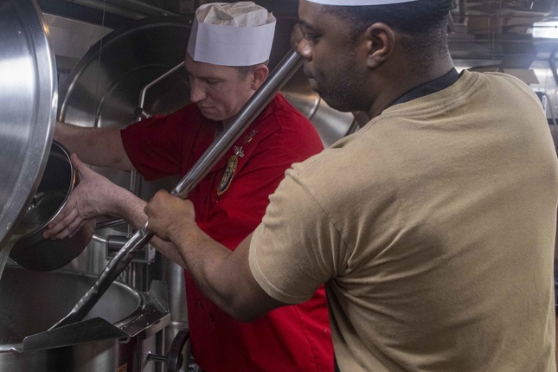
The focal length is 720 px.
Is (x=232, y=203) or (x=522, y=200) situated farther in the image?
(x=232, y=203)

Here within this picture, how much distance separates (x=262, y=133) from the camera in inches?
61.0

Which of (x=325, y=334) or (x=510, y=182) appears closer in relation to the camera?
(x=510, y=182)

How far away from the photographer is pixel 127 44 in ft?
6.73

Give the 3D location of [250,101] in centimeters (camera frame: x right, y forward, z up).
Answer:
(-5, 128, 15)

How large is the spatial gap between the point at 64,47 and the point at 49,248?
0.82 metres

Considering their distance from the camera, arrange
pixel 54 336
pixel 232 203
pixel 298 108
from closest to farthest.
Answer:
pixel 54 336, pixel 232 203, pixel 298 108

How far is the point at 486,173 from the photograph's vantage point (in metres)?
0.90

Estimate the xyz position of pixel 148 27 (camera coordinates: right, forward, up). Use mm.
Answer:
(-377, 2062, 459)

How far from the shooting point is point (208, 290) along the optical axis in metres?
1.06

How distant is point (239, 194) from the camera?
4.79ft

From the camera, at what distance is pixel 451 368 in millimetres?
946

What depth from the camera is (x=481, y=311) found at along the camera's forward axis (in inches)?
36.2

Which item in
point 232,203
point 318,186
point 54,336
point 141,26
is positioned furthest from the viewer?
point 141,26

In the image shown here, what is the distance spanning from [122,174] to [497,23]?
213cm

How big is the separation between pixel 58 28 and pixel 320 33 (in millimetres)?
1218

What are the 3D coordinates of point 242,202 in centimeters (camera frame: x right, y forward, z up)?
(-7, 144, -3)

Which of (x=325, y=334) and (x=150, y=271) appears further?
(x=150, y=271)

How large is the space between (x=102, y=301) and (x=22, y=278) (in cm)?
21

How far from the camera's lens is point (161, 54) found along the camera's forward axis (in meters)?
2.16

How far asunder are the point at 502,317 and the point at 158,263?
1293mm

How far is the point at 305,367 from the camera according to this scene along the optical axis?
4.94 ft

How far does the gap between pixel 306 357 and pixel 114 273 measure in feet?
1.43
